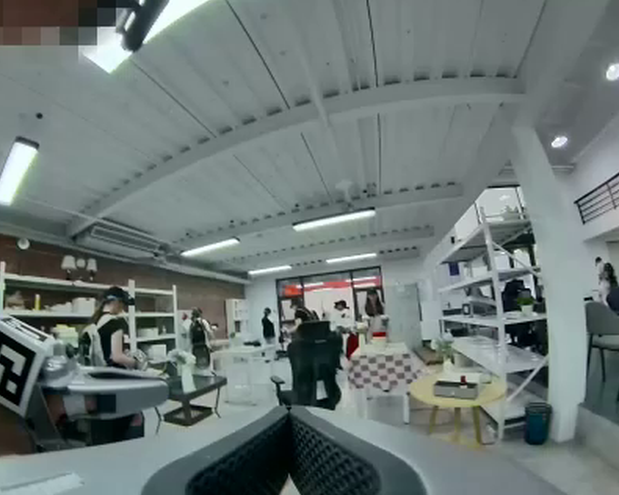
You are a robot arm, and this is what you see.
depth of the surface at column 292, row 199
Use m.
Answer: It's roughly 3.541 m from the lens.
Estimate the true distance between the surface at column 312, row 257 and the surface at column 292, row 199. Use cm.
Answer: Somewhere around 172.6 cm.
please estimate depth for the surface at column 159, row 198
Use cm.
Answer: I'd estimate 288.4 cm.
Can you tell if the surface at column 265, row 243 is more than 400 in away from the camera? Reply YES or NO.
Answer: NO
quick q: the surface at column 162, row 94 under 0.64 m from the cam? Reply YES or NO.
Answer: NO
